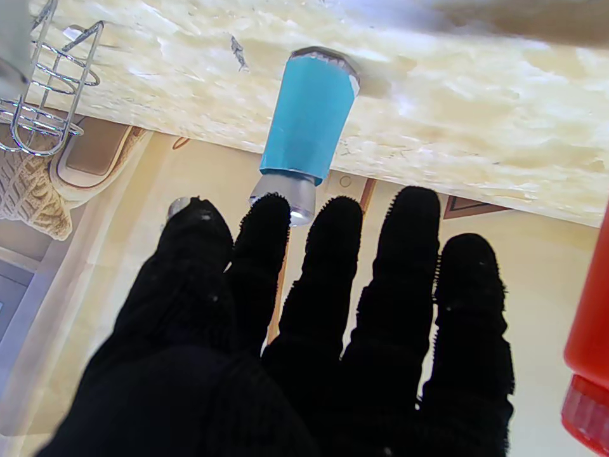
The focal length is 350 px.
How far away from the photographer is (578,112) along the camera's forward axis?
0.181m

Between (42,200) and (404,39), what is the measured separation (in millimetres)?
573

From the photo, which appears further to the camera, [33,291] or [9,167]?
[9,167]

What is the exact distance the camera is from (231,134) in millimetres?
395

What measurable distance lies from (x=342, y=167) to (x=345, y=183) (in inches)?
1.55

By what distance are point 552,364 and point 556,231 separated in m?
0.132

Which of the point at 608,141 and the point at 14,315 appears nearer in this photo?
the point at 608,141

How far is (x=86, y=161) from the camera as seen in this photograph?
510mm

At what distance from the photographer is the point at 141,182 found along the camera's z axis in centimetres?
48.7

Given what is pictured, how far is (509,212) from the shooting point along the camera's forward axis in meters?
0.391

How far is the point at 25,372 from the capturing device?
17.41 inches

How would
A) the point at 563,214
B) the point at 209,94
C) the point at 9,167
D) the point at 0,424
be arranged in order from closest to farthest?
the point at 209,94 → the point at 563,214 → the point at 0,424 → the point at 9,167

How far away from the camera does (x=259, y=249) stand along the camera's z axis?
109 millimetres

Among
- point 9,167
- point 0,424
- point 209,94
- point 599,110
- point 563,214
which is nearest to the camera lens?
point 599,110

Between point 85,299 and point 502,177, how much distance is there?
515 mm

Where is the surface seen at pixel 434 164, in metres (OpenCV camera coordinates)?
(0.110, -0.055, 0.312)

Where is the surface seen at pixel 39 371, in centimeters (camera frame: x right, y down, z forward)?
(-36.8, 19.9, 43.9)

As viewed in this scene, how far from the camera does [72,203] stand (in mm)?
497

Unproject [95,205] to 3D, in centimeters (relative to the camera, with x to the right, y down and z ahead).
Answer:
(-31.4, -3.4, 48.9)

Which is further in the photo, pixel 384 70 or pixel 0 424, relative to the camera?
pixel 0 424

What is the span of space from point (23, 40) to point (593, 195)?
35.1 cm

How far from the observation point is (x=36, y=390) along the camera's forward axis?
0.433 metres

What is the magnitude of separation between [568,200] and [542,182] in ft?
0.142
